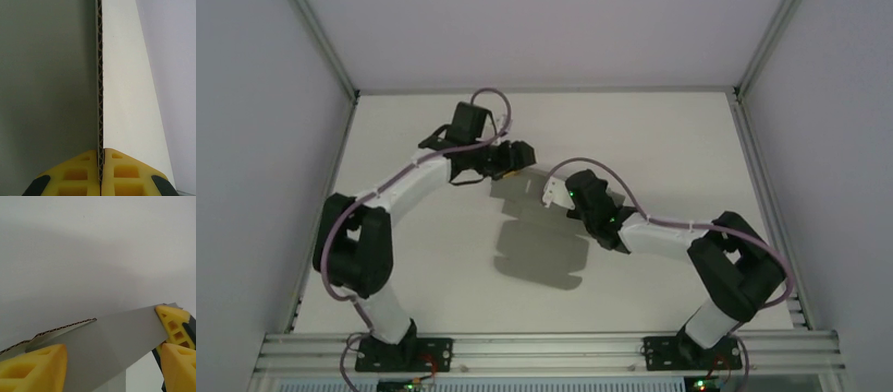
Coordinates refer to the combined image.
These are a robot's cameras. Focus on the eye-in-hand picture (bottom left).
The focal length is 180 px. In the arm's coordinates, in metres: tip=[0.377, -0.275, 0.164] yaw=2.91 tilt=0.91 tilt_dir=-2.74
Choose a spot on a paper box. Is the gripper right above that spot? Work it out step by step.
Paper box: pixel (118, 342)
Where the gripper would land: (85, 345)
Offset right in the picture: about 0.029 m
Offset up in the picture: about -0.004 m
Picture right, in the arm's axes = (cos(yaw), sin(yaw)) = (cos(2.91), sin(2.91)) = (-0.973, 0.230)
Picture up, in the arm's axes = (-sin(yaw), cos(yaw)) = (-0.230, -0.973)
Move = offset right * picture right + offset up * picture up = 0.029 * (-0.973, 0.230) + (-0.004) * (-0.230, -0.973) = (-0.027, 0.011) m
Target = tip + move = (0.377, -0.275) + (-0.027, 0.011) = (0.350, -0.264) m
Distance to move = sqrt((-0.027)^2 + 0.011^2) = 0.029 m
Lined up (within 0.02 m)? 0.029 >= 0.02, so no
